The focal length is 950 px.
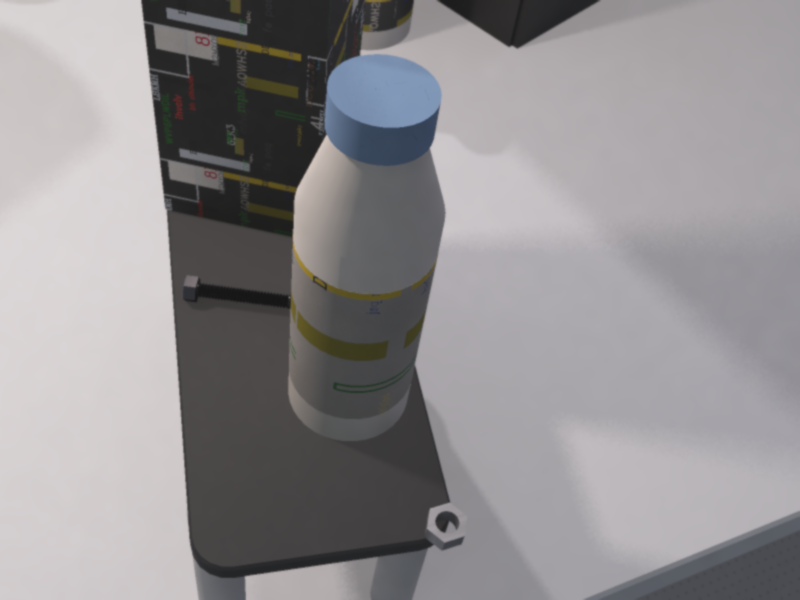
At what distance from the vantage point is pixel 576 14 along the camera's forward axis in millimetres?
709

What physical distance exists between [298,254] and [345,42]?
11.5 centimetres

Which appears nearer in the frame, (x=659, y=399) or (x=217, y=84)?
(x=217, y=84)

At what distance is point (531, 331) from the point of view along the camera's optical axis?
51.2cm

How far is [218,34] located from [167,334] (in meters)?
0.199

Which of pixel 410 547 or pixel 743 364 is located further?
pixel 743 364

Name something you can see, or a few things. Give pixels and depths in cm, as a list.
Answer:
- nut (440, 536): 31.4 cm

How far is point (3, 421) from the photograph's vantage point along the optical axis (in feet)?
1.453

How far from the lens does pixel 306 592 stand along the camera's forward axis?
0.407m

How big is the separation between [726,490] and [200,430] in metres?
0.266

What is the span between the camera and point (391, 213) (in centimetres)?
25.9

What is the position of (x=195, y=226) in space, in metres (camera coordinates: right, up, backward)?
(-0.086, 0.031, -0.398)

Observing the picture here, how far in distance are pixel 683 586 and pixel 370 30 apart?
2.534 ft

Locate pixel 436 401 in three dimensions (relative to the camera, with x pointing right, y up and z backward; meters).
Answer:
(0.018, -0.051, -0.477)

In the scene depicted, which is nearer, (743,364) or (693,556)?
(693,556)

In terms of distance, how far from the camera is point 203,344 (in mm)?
361

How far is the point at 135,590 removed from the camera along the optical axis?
15.73 inches

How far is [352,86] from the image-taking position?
24.6 centimetres
